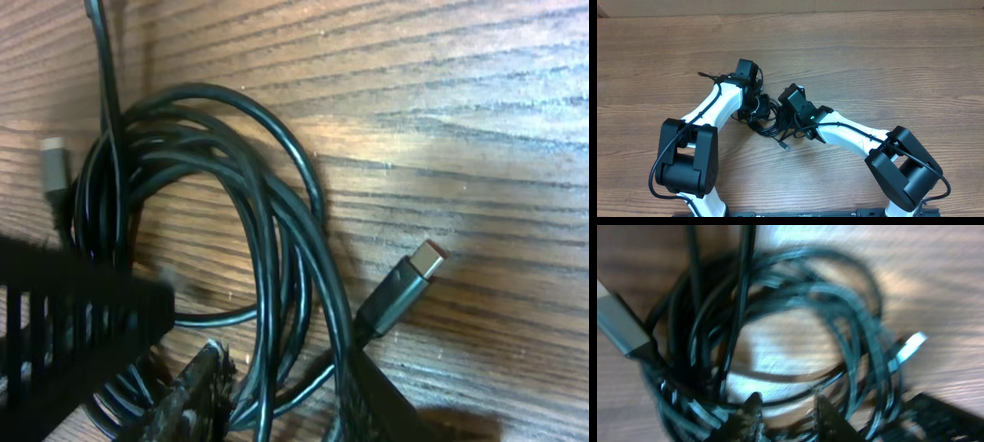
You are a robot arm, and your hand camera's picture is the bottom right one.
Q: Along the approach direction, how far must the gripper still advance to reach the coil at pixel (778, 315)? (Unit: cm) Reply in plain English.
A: Depth-wise, along the approach, the coil at pixel (778, 315) lies in front of the fingers by 2.2 centimeters.
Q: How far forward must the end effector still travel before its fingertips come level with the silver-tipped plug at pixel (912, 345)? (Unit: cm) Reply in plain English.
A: For the fingertips to be even with the silver-tipped plug at pixel (912, 345), the arm must advance 4.6 centimeters.
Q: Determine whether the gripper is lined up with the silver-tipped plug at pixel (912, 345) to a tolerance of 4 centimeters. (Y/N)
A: N
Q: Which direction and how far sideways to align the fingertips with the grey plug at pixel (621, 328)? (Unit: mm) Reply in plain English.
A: The side offset from the fingertips to the grey plug at pixel (621, 328) works out to 63 millimeters left.
